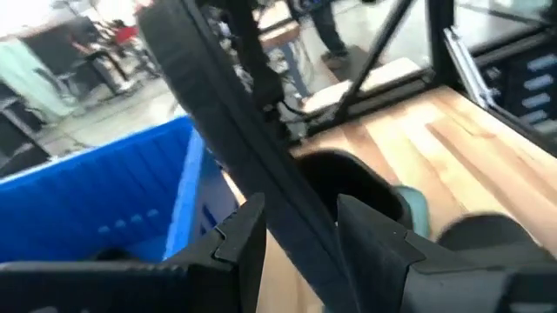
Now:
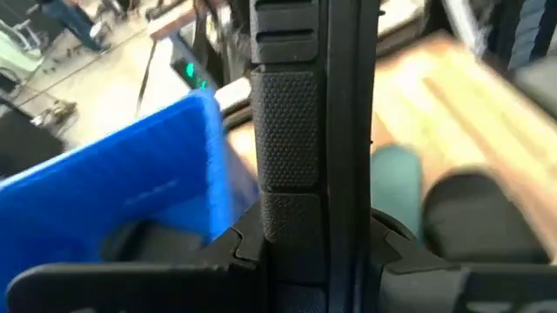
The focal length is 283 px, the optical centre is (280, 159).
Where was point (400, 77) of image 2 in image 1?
[404, 124]
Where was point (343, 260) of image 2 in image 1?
on the gripper
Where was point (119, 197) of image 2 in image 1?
[94, 222]
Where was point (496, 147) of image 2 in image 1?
[511, 193]
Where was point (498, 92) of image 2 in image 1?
[508, 139]
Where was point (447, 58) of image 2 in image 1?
[452, 108]
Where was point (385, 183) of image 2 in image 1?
hidden
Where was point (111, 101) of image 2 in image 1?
hidden
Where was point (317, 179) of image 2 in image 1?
moved
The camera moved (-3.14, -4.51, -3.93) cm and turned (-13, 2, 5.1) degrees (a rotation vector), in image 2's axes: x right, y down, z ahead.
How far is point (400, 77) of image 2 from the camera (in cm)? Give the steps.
Same point in image 1: (404, 124)
Lens distortion: small
With the camera's turn undone = (404, 124) rotated by (13, -2, -5.1) degrees = (393, 46)
Disparity in y = 46 - 77 = -31 px
Pixels from centre = 46 - 159 = -113 px
Depth = (focal length × move down - pixels from centre × move ahead) / disparity = (283 × (-4.51) - (-113) × (-3.93)) / (-31) = (-1276.33 - 444.09) / (-31) = -1720.42 / (-31) = 55.5 cm
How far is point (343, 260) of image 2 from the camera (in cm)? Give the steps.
Same point in image 1: it moves with the camera, so can't triangulate
Depth ≈ 6.9 cm
